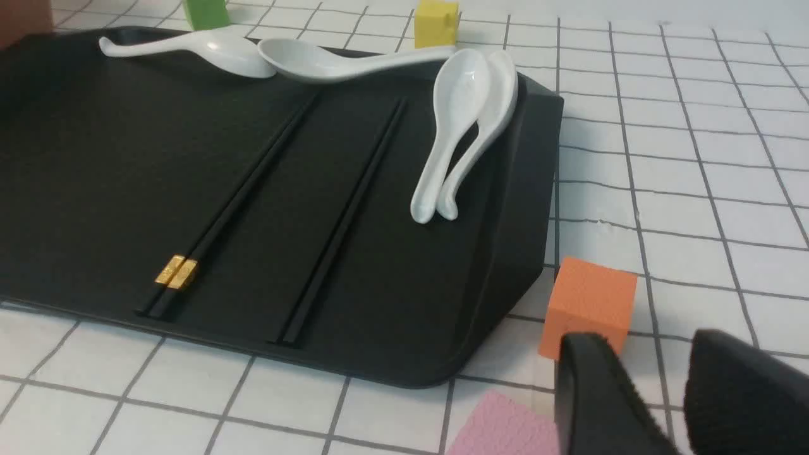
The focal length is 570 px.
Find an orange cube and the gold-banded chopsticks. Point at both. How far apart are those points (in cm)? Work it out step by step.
Orange cube: pixel (590, 303), depth ≈ 22.7 cm
Gold-banded chopsticks: pixel (234, 201), depth ≈ 35.5 cm
Offset in the image plane ≈ 18.8 cm
Depth offset = 35.5 - 22.7 = 12.8 cm
Distance = √(offset in the image plane² + depth offset²) = √(18.8² + 12.8²) = 22.7 cm
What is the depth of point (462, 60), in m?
0.392
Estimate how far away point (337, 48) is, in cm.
48.2
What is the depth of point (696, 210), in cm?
32.5
